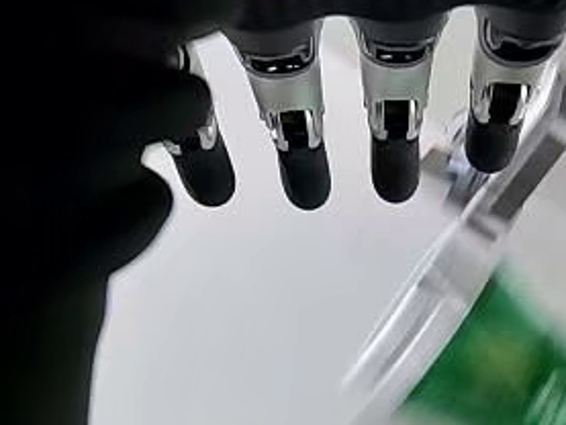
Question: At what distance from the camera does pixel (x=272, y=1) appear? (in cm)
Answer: ~8.0 centimetres.

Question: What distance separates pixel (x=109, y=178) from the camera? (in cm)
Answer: ~5.7 centimetres.

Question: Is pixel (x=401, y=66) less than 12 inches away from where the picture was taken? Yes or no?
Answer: Yes.

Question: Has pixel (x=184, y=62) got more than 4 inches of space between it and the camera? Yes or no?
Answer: No.

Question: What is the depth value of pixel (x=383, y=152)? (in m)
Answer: ~0.179 metres.

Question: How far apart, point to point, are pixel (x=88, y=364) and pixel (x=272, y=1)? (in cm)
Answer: ~4.5 centimetres.

